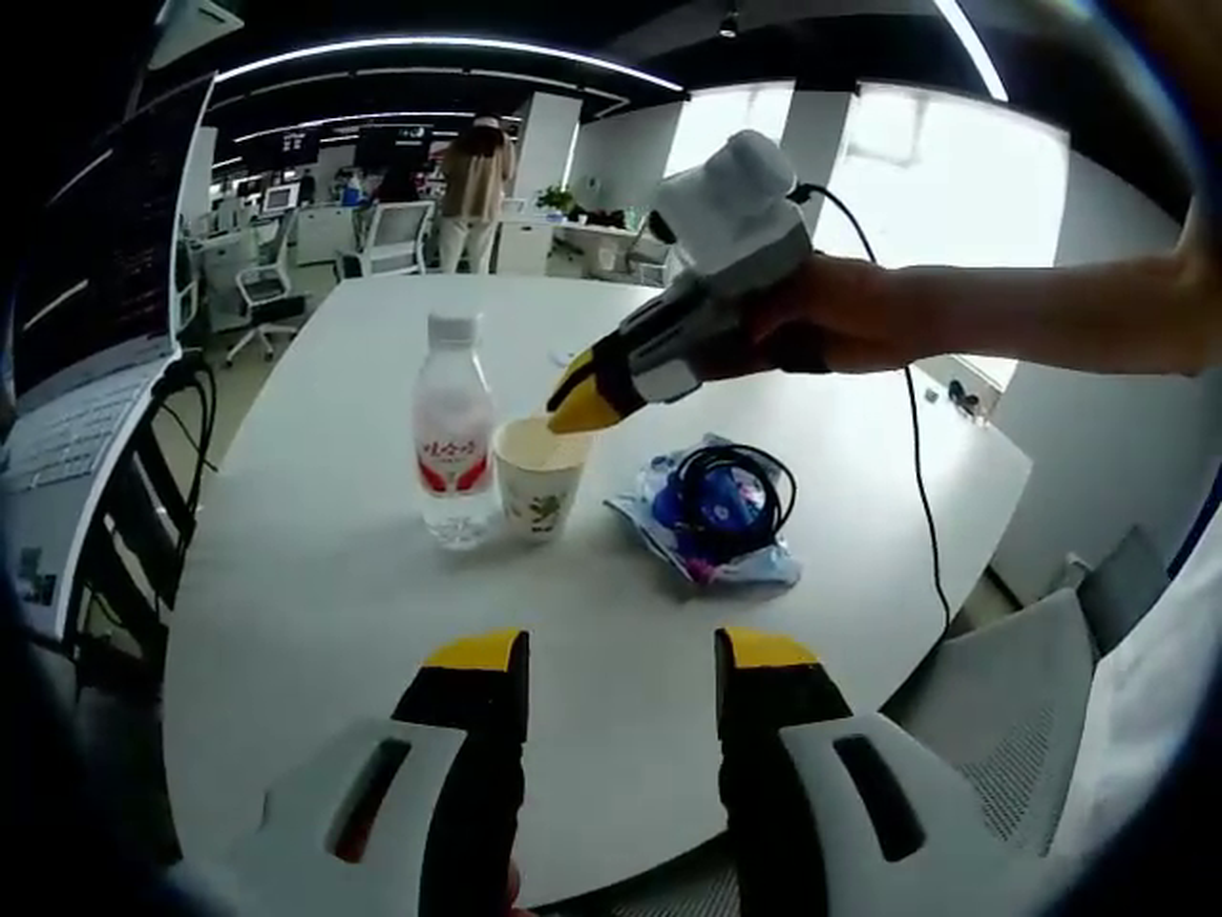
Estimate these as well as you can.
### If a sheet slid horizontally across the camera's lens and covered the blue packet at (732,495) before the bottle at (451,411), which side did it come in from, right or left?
right

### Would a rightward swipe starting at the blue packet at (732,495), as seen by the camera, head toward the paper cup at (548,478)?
no

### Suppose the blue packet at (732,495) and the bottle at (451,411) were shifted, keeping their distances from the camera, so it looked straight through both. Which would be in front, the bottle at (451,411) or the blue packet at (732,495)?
the bottle

